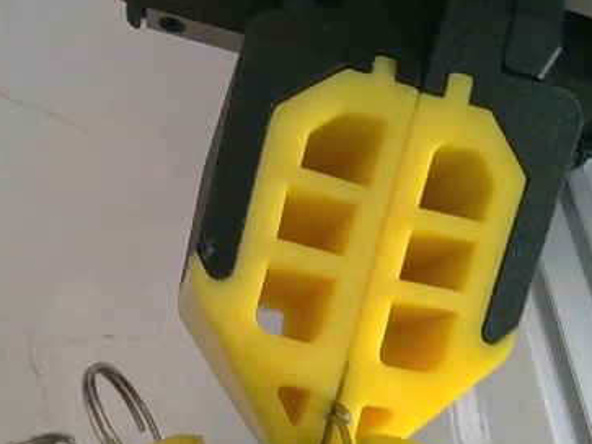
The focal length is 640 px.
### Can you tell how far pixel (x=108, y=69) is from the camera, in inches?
14.7

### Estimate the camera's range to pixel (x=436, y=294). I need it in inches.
3.9

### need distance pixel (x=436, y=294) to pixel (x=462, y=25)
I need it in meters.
0.041

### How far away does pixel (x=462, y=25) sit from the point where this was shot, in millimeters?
98

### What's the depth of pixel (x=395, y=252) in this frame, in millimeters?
97

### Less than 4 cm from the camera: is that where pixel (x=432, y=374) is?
no

